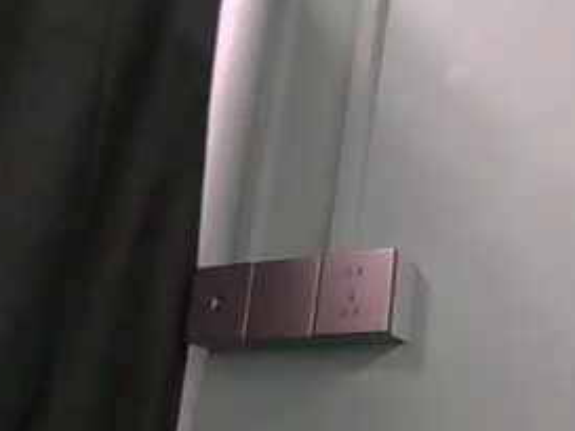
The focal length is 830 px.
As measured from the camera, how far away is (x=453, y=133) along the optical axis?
84.2 cm

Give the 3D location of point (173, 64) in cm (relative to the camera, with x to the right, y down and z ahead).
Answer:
(-13.1, -18.0, 103.0)

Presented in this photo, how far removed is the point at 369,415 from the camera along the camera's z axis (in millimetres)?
792

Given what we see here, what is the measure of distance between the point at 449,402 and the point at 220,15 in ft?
1.97

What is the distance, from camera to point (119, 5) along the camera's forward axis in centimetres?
100.6

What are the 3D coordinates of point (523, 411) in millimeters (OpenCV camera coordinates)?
(207, 172, 700)

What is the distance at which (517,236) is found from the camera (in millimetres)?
760

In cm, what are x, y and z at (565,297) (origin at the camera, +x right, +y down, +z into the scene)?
(24.7, 7.3, 71.0)

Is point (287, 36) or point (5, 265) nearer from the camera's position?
point (5, 265)

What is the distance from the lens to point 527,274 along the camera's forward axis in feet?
2.43

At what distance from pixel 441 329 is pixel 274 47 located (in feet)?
1.46

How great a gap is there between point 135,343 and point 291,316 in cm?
18.3

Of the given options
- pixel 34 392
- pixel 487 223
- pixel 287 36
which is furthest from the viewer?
pixel 287 36

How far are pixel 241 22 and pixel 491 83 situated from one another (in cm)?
38.6

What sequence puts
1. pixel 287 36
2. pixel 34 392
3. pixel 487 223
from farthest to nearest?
pixel 287 36
pixel 34 392
pixel 487 223

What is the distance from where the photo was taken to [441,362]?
2.507ft

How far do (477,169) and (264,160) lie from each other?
280 mm

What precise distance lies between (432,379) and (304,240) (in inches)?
8.95

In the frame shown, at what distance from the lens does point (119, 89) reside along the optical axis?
97.8cm

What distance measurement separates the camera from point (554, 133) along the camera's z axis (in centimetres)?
77.0

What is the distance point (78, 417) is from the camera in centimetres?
86.3

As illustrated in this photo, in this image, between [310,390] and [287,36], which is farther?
[287,36]
